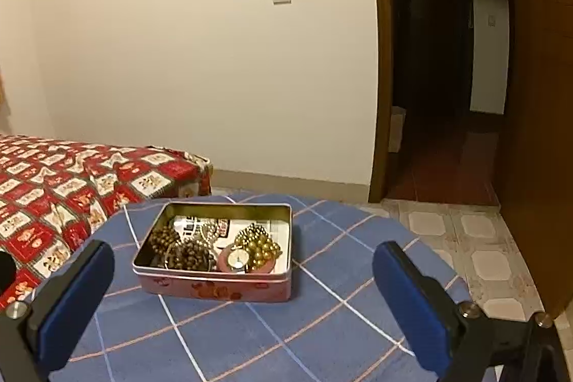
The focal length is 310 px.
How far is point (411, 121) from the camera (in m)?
2.58
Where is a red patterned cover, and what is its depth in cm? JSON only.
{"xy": [33, 198], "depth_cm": 61.2}
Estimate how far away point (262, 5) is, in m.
1.35
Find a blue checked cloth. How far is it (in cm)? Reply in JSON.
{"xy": [315, 380], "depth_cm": 23.6}
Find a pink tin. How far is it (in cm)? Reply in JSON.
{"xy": [250, 286], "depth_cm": 33.6}
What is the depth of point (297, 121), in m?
1.52
